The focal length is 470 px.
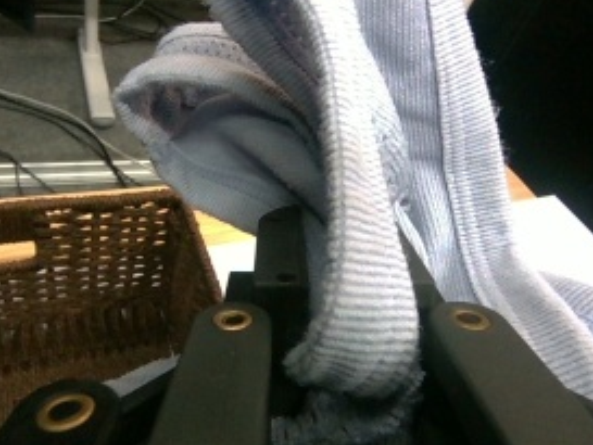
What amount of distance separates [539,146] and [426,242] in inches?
58.26

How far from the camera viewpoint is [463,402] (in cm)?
6.1

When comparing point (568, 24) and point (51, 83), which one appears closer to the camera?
point (568, 24)

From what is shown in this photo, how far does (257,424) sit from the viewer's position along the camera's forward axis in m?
0.05

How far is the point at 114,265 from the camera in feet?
1.02

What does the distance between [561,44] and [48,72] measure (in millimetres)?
1534

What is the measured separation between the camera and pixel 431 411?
0.07 metres

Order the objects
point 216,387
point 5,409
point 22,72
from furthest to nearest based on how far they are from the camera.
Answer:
point 22,72 → point 5,409 → point 216,387

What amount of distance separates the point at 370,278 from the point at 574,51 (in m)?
1.54

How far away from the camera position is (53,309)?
0.32 m

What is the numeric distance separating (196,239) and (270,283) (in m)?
0.20

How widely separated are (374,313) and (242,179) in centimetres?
6.3

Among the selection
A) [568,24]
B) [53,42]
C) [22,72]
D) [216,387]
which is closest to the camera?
[216,387]

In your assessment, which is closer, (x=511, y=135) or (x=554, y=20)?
(x=554, y=20)

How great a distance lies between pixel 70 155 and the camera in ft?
4.20

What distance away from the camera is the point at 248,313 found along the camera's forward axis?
0.07 metres

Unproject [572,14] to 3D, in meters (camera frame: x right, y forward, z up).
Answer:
(0.739, 1.295, 0.559)

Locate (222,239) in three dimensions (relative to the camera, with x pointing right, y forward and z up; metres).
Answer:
(-0.071, 0.447, -0.017)

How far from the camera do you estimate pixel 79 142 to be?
4.336 feet

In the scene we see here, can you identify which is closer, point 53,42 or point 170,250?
point 170,250

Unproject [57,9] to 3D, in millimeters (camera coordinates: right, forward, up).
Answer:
(-889, 1715, 793)

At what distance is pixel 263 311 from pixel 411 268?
0.098 ft

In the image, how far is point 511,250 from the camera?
0.377 ft
